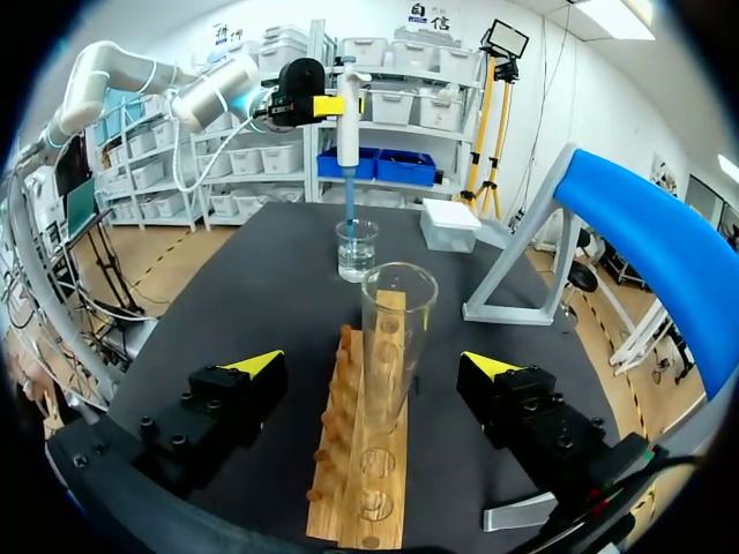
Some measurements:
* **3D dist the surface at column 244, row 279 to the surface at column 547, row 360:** 493 millimetres
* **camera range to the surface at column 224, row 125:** 1507 millimetres
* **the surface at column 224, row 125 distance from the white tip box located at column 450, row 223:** 2100 millimetres
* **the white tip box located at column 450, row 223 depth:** 450 millimetres
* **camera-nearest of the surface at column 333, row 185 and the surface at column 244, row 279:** the surface at column 244, row 279
